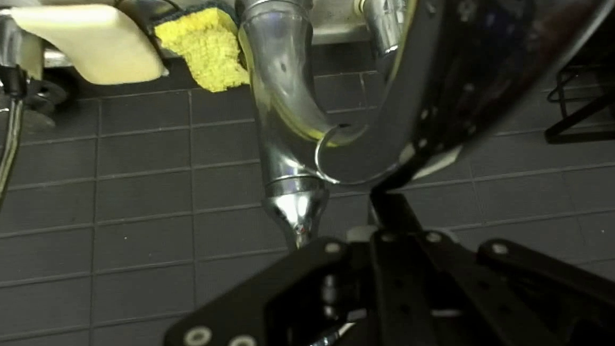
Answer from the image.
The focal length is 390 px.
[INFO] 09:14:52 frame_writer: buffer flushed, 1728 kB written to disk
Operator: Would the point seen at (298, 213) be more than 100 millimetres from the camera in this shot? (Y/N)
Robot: Y
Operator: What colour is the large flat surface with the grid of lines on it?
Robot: Dark grey
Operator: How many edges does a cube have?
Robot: Twelve edges
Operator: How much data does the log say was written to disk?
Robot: 1728 kB
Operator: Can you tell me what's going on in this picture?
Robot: A black robotic gripper is seen close up in front of a dark tiled surface, with shiny metal fittings and a yellow sponge-like item near the top.
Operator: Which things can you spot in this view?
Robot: I can see shiny metal fittings, a yellow sponge-like item, a smooth cream-coloured object, dark tiles and a black gripper.
